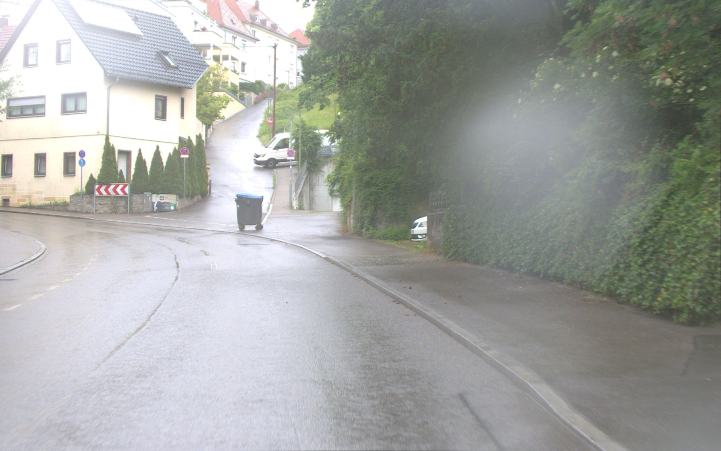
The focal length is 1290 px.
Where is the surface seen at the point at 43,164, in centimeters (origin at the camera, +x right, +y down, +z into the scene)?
(-1713, -304, 6999)

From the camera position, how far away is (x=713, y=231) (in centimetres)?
1408

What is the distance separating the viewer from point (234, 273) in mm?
25977

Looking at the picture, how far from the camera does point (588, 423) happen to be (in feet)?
29.2

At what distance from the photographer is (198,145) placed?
2575 inches

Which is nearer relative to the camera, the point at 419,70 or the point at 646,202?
the point at 646,202

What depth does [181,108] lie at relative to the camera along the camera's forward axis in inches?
2802

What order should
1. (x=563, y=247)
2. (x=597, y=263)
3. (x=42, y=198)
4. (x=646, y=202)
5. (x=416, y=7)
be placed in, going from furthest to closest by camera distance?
(x=42, y=198), (x=416, y=7), (x=563, y=247), (x=597, y=263), (x=646, y=202)

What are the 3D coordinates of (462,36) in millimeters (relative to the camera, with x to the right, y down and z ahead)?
(2004, -3538, 24834)

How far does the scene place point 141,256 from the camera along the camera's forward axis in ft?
214

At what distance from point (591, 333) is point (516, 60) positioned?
11.7 m

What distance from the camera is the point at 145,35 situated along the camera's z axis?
72.0 m

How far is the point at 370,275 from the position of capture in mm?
24876

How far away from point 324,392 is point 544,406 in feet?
6.01

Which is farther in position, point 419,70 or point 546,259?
point 419,70

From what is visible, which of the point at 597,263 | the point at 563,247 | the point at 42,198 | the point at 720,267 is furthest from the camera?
the point at 42,198

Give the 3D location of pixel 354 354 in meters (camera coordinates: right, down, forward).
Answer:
(-0.03, 1.33, 12.92)

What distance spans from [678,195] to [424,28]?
12683mm

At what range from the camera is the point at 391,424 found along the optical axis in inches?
355

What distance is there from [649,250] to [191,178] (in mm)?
50963

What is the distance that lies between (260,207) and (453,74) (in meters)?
24.7

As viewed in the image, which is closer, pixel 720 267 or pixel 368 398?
pixel 368 398

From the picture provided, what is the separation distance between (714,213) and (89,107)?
189 feet
